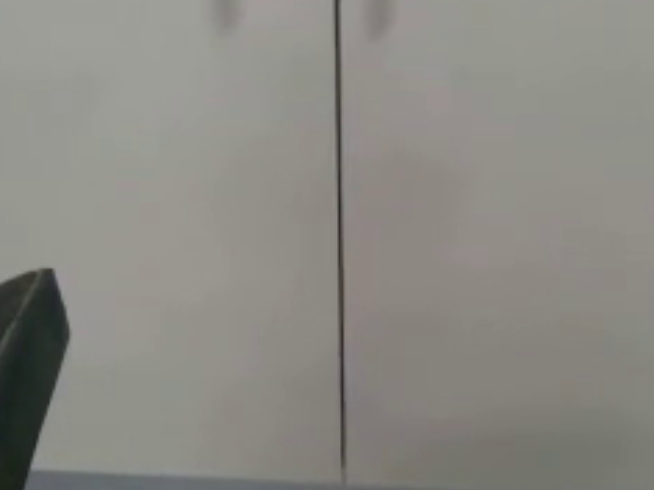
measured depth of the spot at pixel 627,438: 0.670 metres
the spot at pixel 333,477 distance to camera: 0.721 metres
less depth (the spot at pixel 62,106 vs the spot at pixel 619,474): the spot at pixel 62,106
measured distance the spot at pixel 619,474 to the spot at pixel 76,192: 0.456 metres
